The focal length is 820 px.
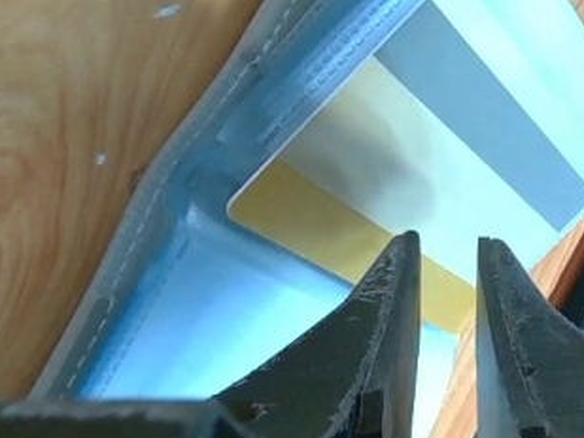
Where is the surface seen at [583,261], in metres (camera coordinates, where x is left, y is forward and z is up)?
(-0.101, 0.274, -0.015)

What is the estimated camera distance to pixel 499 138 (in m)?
0.159

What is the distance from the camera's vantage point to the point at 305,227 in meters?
0.144

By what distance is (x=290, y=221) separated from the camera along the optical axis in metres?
0.141

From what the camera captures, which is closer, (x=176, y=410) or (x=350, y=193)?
(x=176, y=410)

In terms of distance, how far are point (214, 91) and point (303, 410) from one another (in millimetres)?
73

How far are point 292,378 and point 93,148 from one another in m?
0.060

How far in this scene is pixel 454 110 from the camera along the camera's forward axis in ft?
0.487

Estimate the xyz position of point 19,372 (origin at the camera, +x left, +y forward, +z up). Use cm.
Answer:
(4.0, 13.5, -2.3)

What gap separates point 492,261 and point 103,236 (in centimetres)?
6.1

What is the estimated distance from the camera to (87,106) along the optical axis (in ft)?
0.418

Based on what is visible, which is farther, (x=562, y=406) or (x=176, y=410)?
(x=562, y=406)

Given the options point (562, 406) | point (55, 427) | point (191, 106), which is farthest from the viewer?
point (191, 106)

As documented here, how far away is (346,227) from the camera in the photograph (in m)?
0.150

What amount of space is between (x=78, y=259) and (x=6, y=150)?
0.021m

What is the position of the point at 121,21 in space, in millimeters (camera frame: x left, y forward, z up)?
(25, 127, 30)

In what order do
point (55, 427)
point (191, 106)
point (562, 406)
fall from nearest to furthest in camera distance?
point (55, 427) < point (562, 406) < point (191, 106)

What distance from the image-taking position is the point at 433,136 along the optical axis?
0.490 ft

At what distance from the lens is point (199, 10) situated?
13.5cm

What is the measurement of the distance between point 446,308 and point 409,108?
0.057 meters

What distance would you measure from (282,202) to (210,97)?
0.021 metres

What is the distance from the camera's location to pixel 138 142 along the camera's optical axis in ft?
0.443
